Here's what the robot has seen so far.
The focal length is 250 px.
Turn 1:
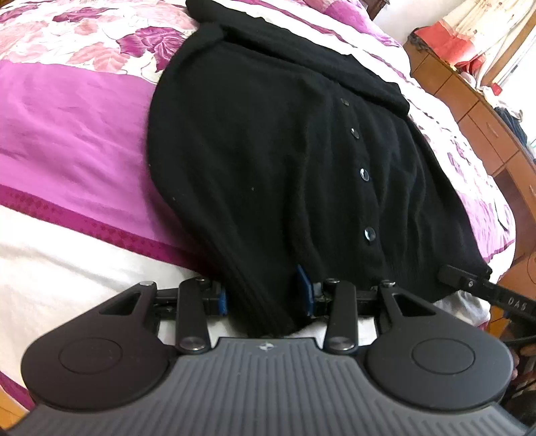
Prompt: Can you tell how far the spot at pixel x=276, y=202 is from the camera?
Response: 15.8 cm

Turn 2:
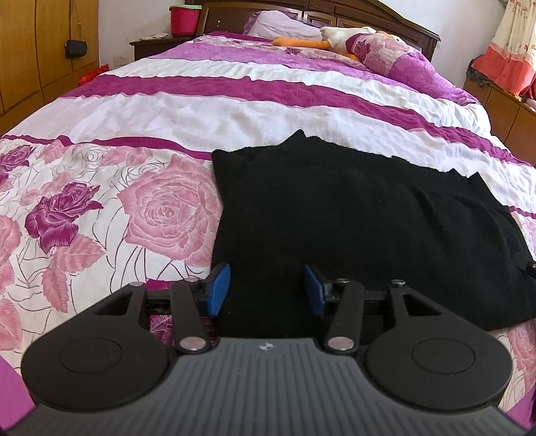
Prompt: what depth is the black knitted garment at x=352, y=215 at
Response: 19.9 cm

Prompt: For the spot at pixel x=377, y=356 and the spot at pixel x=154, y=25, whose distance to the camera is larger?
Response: the spot at pixel x=154, y=25

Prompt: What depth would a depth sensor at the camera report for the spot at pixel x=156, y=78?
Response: 54.8 cm

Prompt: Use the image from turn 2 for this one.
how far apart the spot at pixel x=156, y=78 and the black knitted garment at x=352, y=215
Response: 61.2 cm

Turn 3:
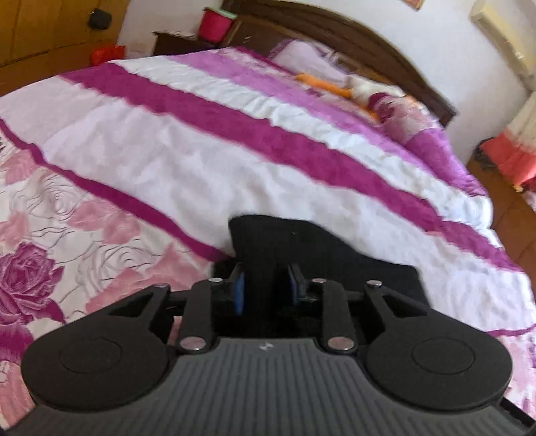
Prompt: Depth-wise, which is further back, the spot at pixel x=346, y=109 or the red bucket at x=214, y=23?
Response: the red bucket at x=214, y=23

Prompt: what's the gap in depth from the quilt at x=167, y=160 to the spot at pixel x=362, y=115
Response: 79.3 cm

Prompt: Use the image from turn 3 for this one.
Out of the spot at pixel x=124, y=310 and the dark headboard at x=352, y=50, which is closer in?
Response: the spot at pixel x=124, y=310

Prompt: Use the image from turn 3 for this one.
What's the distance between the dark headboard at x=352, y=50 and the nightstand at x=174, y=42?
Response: 128.4 cm

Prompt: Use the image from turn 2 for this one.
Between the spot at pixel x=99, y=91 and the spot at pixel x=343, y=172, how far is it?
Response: 59.1 cm

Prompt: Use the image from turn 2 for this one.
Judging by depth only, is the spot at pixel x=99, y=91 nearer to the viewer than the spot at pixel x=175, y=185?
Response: no

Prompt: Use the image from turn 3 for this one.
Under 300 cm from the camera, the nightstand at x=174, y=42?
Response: yes

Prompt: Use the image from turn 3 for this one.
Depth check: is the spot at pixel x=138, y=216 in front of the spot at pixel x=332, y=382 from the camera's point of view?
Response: no

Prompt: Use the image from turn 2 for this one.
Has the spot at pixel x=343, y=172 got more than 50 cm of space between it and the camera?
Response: no

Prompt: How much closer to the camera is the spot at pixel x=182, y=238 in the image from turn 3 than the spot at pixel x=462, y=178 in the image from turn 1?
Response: 19.4 cm

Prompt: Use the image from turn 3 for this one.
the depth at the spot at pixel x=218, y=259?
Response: 19.9 cm

